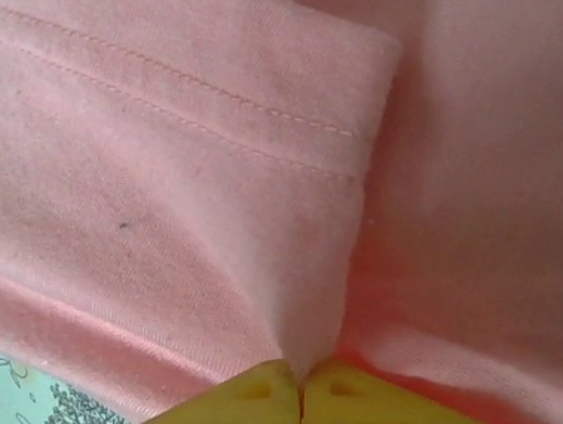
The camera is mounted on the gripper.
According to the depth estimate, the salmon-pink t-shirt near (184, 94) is 11 centimeters from the camera.
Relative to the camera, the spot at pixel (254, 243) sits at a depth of 11 centimeters.
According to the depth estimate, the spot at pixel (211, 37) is 10 centimeters from the camera.
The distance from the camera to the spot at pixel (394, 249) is 10 centimeters.
